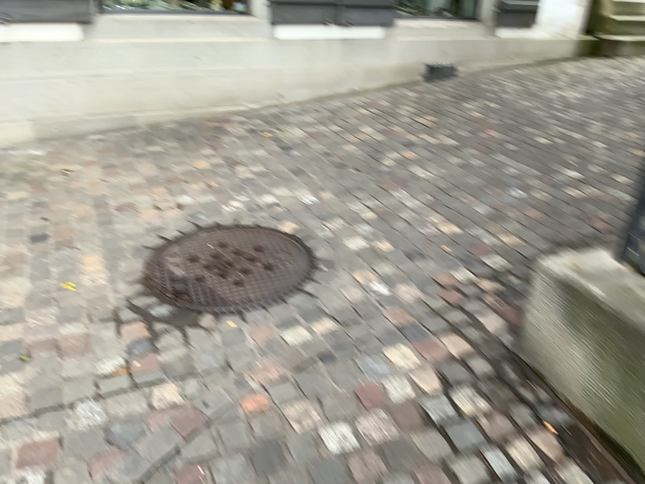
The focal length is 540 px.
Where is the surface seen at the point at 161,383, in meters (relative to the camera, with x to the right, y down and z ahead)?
(-0.51, 0.46, 1.75)

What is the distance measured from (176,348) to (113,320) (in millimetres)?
308

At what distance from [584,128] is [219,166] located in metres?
2.73

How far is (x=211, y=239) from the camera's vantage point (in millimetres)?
2604

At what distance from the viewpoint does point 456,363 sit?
6.14 ft

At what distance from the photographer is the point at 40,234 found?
2631 millimetres

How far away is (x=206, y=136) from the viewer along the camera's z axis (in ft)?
12.8

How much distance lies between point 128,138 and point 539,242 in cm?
286

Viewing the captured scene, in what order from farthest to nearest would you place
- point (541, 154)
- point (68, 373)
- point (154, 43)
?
point (154, 43) → point (541, 154) → point (68, 373)

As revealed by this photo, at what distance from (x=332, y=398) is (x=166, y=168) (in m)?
2.16

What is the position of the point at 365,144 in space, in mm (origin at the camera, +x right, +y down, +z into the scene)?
(338, -692, 3773)

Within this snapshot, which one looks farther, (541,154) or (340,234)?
(541,154)

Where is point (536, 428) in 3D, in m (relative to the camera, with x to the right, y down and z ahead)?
(0.67, 0.57, 1.65)

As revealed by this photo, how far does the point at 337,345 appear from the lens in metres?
1.93

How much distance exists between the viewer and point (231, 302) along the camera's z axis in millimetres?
2146

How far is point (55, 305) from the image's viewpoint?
2.10m

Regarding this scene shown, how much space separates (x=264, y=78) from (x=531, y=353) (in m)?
3.34

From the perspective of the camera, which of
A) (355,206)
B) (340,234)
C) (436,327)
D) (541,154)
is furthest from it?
(541,154)

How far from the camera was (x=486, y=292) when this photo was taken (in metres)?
2.23

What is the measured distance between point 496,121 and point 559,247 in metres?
2.05

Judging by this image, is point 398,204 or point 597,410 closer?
point 597,410

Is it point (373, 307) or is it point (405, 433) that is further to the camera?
point (373, 307)

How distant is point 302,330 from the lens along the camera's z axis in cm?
200
